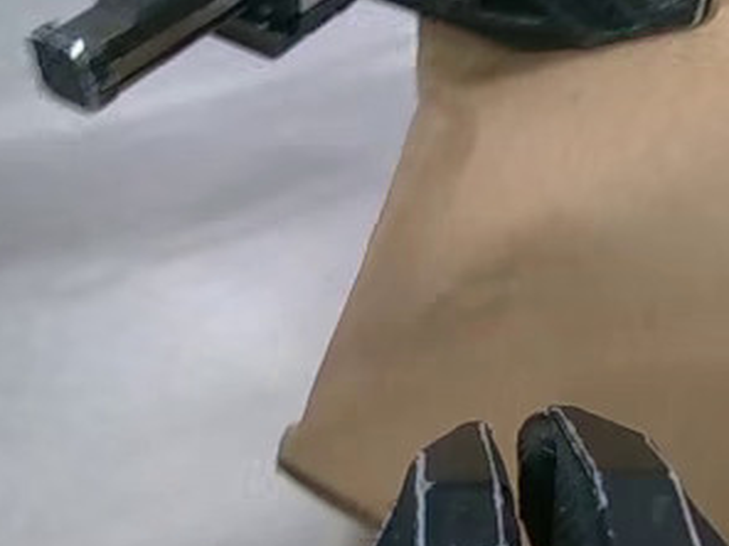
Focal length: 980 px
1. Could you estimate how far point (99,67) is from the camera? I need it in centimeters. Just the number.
15.1
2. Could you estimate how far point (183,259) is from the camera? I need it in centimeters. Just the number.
25.6
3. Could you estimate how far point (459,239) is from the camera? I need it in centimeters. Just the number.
15.7
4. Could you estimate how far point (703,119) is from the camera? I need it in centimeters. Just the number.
13.5
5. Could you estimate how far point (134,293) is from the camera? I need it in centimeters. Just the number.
24.7
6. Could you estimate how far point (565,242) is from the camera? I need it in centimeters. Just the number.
14.3
